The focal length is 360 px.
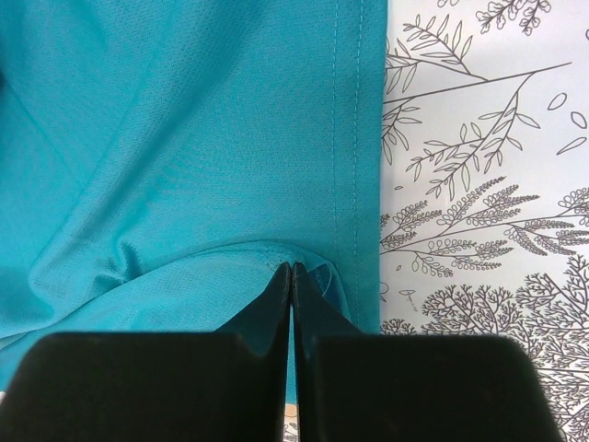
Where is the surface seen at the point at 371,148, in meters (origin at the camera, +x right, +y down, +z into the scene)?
(0.029, -0.029, 0.139)

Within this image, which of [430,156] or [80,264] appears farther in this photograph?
[80,264]

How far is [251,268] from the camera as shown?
0.543ft

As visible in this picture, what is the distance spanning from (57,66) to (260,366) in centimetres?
18.2

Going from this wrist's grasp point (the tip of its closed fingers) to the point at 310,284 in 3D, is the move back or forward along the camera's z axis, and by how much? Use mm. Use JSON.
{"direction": "back", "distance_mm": 33}

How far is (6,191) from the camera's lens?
7.70 inches

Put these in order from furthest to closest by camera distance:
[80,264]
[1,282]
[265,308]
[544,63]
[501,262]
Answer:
[1,282] → [80,264] → [501,262] → [544,63] → [265,308]

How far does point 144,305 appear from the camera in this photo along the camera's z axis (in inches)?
7.43

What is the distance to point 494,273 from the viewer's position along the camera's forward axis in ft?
0.472

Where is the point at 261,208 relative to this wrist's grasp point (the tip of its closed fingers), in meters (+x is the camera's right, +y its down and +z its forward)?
(-0.013, -0.026, 0.010)

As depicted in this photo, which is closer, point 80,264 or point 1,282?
point 80,264

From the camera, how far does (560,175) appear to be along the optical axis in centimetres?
12.7

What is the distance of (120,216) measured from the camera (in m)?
0.176

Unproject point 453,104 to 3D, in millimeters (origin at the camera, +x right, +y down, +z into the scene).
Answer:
(57, -43, 129)

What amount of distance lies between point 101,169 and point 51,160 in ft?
0.131

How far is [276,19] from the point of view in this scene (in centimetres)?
13.3

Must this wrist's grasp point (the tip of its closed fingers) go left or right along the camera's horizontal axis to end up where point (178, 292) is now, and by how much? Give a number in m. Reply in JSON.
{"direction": "left", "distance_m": 0.057}

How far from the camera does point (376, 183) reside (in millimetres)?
143

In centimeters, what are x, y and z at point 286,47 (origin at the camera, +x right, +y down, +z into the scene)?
(-0.3, -6.7, 13.5)

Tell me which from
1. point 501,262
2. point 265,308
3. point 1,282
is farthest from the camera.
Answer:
point 1,282

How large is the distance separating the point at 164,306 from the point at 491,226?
15.6 centimetres

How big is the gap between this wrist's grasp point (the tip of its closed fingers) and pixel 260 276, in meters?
0.022

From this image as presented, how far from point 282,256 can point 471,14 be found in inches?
4.45

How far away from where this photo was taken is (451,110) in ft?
0.425

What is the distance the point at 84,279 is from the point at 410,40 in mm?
191

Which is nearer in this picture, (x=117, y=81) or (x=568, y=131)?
(x=568, y=131)

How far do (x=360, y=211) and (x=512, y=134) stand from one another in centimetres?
6.1
